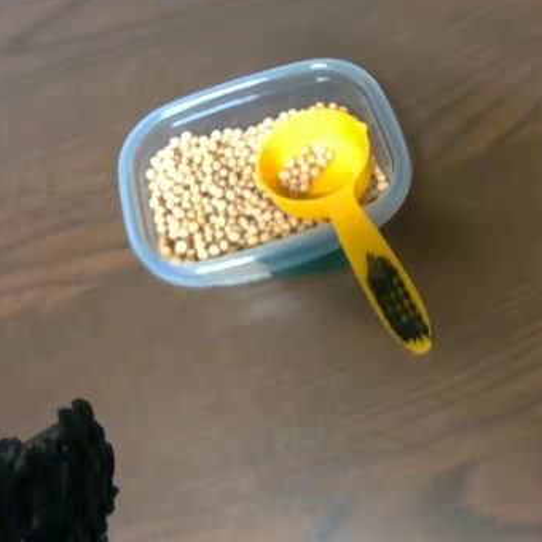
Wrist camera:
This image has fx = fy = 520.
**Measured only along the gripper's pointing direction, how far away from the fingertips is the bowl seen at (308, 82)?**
Around 25.3 centimeters.

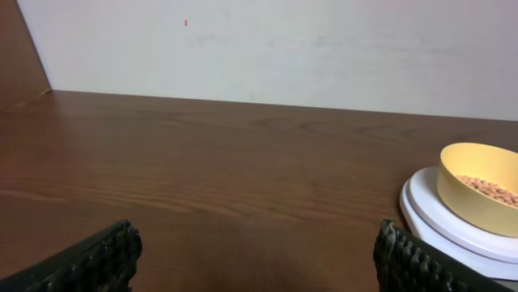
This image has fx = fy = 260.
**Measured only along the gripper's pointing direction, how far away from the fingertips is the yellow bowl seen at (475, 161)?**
Around 21.2 centimeters.

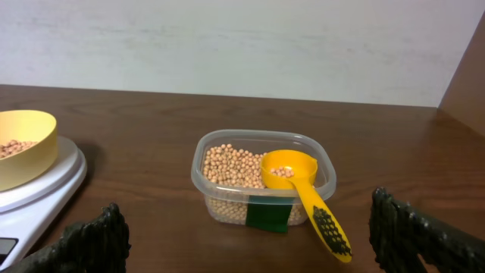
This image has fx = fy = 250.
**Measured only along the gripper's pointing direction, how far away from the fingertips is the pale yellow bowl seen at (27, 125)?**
Around 22.2 centimeters.

